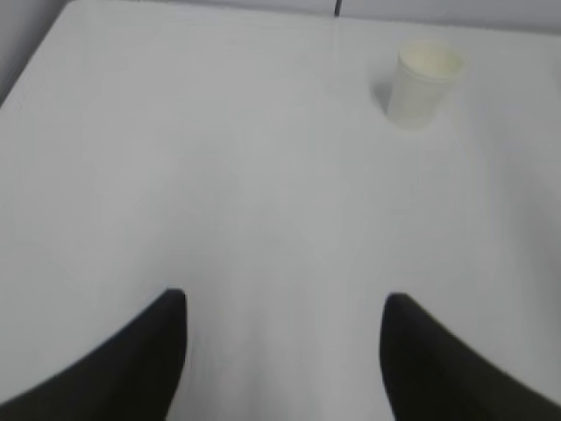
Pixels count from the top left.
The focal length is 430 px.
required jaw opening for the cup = 5.9 centimetres.
